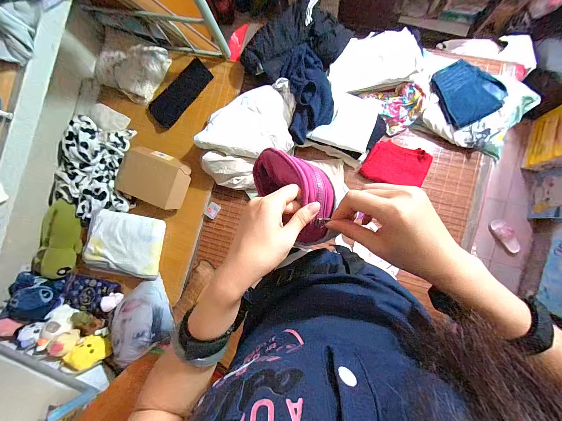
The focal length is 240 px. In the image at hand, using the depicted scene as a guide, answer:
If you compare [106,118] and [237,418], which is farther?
[106,118]

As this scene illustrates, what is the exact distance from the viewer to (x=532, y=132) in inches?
60.04

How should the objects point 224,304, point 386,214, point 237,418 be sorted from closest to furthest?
point 237,418, point 386,214, point 224,304

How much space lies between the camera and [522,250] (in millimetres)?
1511

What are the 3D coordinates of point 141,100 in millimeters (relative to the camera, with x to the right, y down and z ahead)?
(-826, -654, 1436)

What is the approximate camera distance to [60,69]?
4.382ft

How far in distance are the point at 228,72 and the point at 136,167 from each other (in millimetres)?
765

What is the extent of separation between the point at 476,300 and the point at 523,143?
1.980 m

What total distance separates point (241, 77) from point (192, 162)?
0.578 m

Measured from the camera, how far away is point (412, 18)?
5.152ft

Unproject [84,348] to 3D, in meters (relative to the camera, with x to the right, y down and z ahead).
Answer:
(-1.116, 0.782, 1.376)

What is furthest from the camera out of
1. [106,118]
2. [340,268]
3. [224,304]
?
[106,118]

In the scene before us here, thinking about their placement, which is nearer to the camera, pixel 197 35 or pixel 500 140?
pixel 500 140

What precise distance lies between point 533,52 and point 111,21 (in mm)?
2496

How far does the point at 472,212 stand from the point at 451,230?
5.09 inches

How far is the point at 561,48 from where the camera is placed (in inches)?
53.25

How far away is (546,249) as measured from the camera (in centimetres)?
143.6

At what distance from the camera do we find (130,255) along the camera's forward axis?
139.5 centimetres

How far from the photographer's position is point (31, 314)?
140.8 centimetres

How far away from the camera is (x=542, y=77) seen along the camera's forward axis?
57.27 inches

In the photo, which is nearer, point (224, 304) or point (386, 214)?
point (386, 214)

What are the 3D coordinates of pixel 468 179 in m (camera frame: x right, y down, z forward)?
(0.962, -0.161, 1.244)

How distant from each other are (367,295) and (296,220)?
15.1cm
